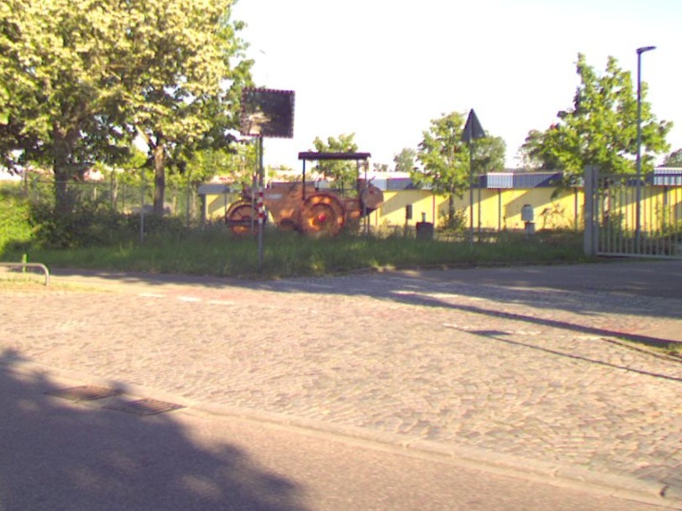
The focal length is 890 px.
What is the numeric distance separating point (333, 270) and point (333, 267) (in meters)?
0.07

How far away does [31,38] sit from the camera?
23.5 metres

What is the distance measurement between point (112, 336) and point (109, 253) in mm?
12630

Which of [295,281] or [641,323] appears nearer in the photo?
[641,323]

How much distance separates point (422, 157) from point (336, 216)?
89.7 feet

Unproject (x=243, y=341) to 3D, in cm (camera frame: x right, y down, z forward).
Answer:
(-112, 94, 1009)

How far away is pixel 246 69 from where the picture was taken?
133 feet

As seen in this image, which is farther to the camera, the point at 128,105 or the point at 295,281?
the point at 128,105

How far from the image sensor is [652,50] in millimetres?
26055

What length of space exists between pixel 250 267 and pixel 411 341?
27.9 ft

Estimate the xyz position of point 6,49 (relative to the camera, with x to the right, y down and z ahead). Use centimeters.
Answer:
(-966, -578, 2462)

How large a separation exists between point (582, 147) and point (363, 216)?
19800mm

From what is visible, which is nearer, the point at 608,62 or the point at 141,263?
the point at 141,263

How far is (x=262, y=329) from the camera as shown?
10831 millimetres

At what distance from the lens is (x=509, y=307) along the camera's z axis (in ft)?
42.9

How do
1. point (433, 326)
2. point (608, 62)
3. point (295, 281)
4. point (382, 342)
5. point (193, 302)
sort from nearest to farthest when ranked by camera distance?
point (382, 342) → point (433, 326) → point (193, 302) → point (295, 281) → point (608, 62)

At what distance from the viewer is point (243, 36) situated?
1459 inches

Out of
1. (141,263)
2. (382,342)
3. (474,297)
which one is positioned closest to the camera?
(382,342)

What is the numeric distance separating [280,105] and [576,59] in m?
29.5

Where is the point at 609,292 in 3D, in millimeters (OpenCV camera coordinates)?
(4293, 560, 15040)

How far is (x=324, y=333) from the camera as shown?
1078 cm

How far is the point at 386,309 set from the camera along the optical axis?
12.8 metres

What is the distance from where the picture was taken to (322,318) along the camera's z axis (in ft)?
39.0
